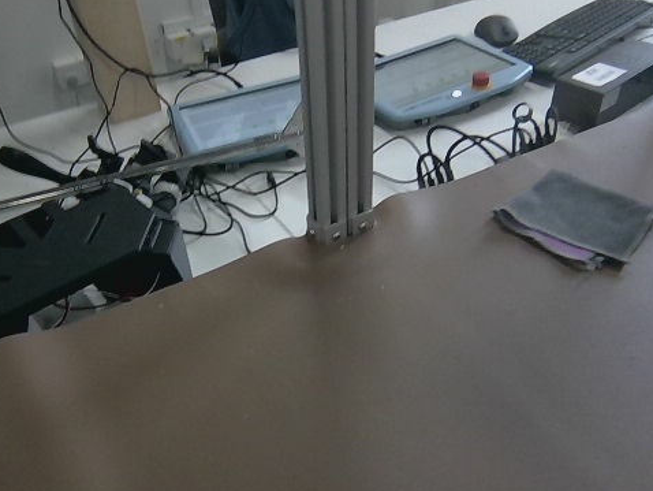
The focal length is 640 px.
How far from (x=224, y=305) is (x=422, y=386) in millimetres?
196

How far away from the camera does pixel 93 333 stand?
564 millimetres

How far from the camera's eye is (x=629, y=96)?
0.943 m

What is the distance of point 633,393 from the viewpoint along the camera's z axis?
48.7 cm

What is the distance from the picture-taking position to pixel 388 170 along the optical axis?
87.2 cm

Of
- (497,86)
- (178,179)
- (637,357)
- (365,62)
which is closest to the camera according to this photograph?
(637,357)

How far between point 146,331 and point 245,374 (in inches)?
4.27

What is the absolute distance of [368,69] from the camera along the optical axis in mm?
566

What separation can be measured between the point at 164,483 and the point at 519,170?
0.508 m

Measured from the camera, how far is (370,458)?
449 mm

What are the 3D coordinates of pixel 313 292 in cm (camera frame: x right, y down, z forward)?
(-1.2, 4.3, 59.3)

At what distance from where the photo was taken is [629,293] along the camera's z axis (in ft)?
1.899

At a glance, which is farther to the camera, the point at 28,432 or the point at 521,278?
the point at 521,278

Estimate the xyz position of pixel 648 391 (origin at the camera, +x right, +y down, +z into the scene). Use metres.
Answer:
(0.242, 0.110, 0.488)

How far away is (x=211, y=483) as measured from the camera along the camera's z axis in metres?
0.441

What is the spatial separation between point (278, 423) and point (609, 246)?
36.1 cm

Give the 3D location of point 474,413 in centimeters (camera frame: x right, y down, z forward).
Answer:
(11.0, 12.6, 47.6)

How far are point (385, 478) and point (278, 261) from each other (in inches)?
9.92

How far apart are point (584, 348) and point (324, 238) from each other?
0.251 meters

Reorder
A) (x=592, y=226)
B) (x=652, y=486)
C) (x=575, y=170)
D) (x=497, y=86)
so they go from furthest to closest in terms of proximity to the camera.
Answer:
(x=497, y=86)
(x=575, y=170)
(x=592, y=226)
(x=652, y=486)

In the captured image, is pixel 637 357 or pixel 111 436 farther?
pixel 637 357

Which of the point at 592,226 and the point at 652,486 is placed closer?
the point at 652,486

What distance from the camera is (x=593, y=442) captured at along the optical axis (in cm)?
45.3
